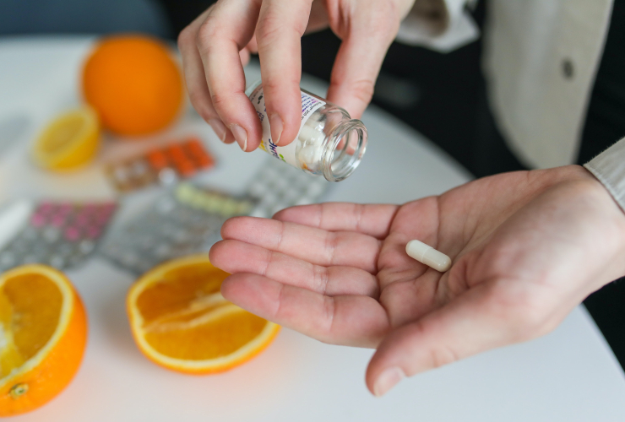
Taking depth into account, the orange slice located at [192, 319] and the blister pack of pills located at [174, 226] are 9.7 cm apart.
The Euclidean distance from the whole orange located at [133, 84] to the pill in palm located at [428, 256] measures 25.2 cm.
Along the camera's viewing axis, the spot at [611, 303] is 44.3 cm out.
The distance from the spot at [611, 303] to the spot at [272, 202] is 21.6 cm.
